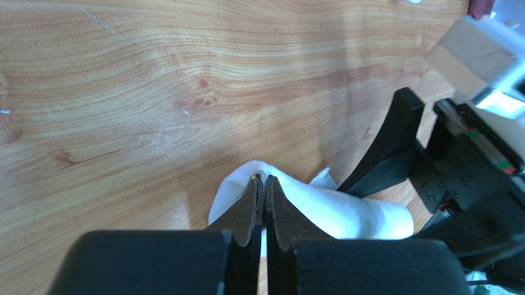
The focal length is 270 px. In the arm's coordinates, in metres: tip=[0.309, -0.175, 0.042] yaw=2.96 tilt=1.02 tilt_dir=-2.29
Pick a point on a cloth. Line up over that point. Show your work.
Cloth: pixel (352, 217)
Going straight down, the gripper lands at: (236, 177)
Offset right in the image ~ 0.088 m
Offset up in the image ~ -0.036 m
Image right, in the arm's axes = (cos(yaw), sin(yaw)) = (cos(2.96), sin(2.96)) = (-0.984, 0.181)
Image up, in the arm's axes = (-sin(yaw), cos(yaw)) = (-0.181, -0.984)
Move = offset right * image right + offset up * image up = 0.088 * (-0.984, 0.181) + (-0.036) * (-0.181, -0.984) = (-0.080, 0.051) m
Goal = tip + move = (0.309, -0.175) + (-0.080, 0.051) = (0.229, -0.124) m
Distance to move = sqrt((-0.080)**2 + 0.051**2) = 0.095 m
Already lined up (within 0.02 m)? 0.095 >= 0.02, so no
